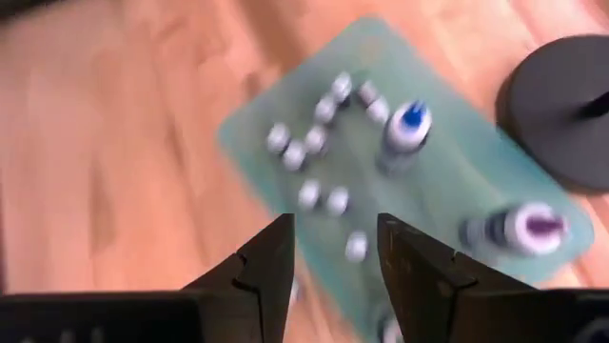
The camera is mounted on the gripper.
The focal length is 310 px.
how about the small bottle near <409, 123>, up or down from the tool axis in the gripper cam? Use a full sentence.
The gripper, to aim squarely at the small bottle near <409, 123>, must move in the image up.
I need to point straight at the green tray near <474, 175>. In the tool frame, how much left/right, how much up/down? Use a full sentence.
The alignment correction needed for the green tray near <474, 175> in the gripper frame is 5.7 inches to the right and 2.0 inches down.
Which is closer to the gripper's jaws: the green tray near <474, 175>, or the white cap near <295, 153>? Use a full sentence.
Comparing the green tray near <474, 175> with the white cap near <295, 153>, the fingertips are nearer to the white cap.
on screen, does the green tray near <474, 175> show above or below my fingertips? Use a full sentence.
The green tray near <474, 175> appears above the fingertips in the image.
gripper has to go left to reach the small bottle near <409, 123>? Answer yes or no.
no
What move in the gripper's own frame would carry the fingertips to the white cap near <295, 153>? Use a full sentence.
Measured from the fingertips in the gripper frame, the white cap near <295, 153> lies 0.9 inches to the left, 1.0 inches down and 6.7 inches forward.
